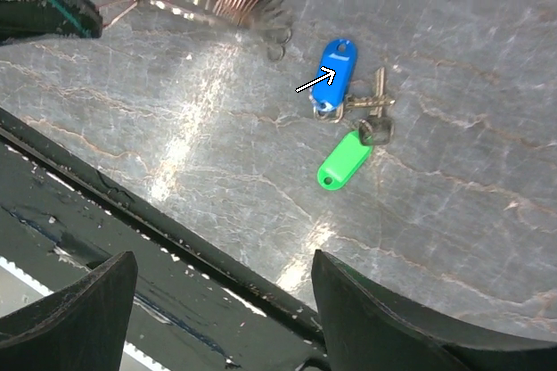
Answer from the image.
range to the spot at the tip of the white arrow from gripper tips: 17.8cm
